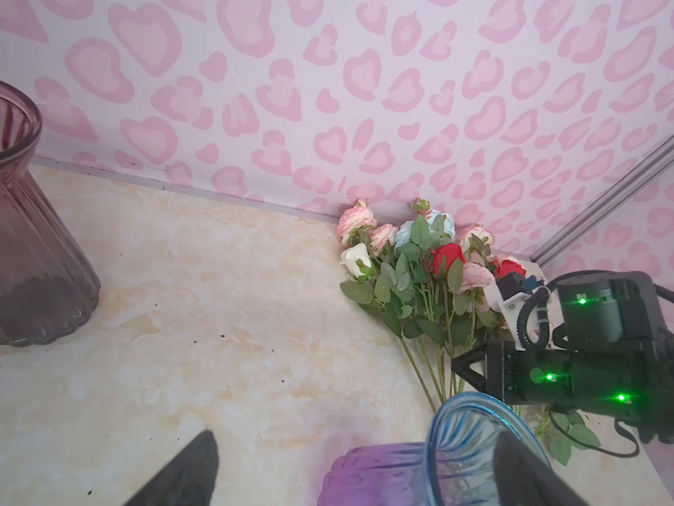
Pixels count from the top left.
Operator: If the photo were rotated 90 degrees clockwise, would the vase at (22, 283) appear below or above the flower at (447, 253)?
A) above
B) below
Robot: A
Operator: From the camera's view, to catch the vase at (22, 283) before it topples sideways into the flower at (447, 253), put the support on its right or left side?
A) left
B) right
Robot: B
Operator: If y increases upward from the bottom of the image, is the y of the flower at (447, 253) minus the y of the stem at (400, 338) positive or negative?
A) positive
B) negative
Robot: A
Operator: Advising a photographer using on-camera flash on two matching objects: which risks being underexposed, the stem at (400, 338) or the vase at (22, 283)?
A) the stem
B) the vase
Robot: A
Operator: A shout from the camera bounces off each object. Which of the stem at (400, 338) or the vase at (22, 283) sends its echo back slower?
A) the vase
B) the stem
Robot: B
